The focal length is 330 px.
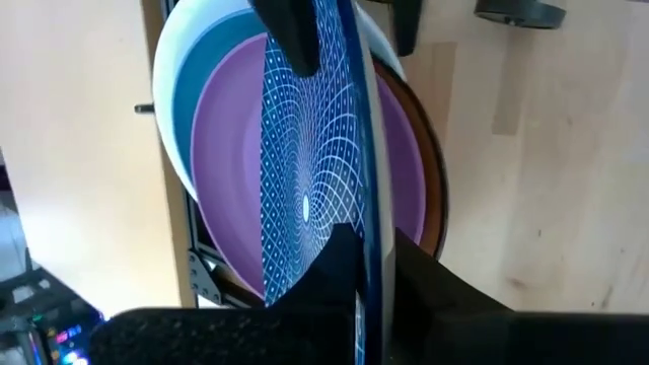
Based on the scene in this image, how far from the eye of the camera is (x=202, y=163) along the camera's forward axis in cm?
26.9

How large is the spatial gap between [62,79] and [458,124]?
24.70 inches

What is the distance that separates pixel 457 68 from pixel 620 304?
0.586ft

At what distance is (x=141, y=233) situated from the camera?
51.8 cm

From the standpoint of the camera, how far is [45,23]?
0.518 m

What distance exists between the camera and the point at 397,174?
159 mm

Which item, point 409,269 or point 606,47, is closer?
point 409,269

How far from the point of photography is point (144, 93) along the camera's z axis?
419 millimetres

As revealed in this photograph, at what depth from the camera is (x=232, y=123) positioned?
26.0 cm

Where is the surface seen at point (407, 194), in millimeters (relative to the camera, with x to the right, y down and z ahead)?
(39, 4, 160)

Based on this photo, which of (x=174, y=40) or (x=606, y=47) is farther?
(x=174, y=40)

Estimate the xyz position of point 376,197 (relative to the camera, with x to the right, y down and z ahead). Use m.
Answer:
(0.011, 0.002, 0.073)

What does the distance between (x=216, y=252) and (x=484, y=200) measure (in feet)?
0.972

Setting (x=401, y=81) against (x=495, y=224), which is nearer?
(x=401, y=81)

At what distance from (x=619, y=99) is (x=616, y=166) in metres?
0.037

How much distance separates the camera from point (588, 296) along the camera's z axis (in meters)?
0.208

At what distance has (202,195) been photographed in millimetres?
275

